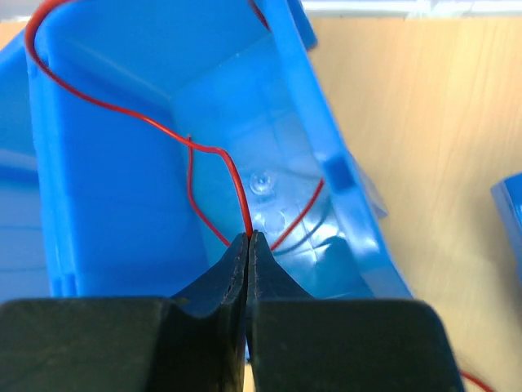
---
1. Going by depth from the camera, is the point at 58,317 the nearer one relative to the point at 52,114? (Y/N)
Y
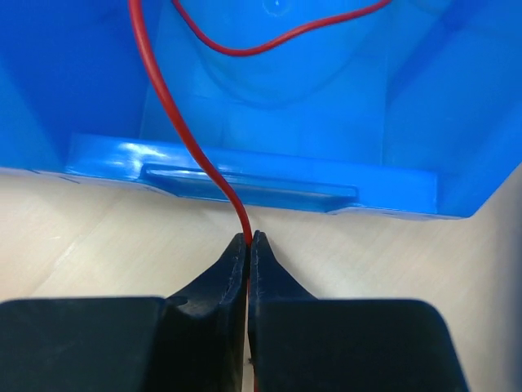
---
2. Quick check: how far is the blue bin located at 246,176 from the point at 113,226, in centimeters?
9.4
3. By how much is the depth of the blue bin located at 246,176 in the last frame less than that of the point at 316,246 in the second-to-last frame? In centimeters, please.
10.5
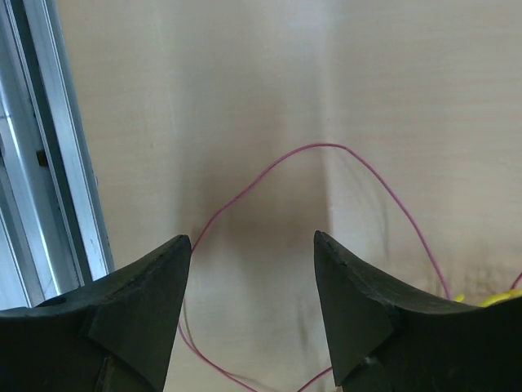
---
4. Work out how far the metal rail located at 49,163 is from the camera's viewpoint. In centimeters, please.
15.3
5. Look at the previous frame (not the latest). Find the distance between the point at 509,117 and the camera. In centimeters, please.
7.6
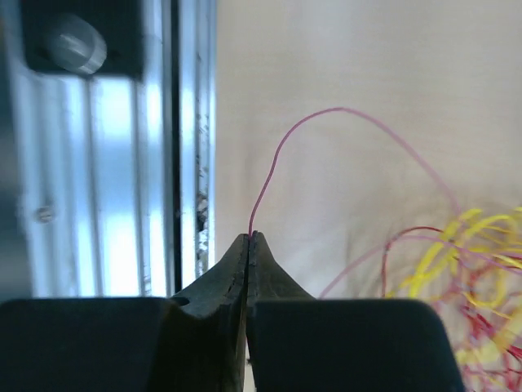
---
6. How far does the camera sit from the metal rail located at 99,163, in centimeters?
20.2
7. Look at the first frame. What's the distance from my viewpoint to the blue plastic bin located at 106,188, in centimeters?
18.9
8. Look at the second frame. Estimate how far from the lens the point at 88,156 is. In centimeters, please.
11.2
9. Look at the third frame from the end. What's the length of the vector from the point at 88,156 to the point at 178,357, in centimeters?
9.5
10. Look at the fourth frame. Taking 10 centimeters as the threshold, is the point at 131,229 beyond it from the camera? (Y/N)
Y
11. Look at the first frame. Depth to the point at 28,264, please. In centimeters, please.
27.9
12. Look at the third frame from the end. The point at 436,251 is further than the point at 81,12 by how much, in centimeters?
5.5
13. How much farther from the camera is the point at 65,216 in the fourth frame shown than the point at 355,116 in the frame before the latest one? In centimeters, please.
6.0
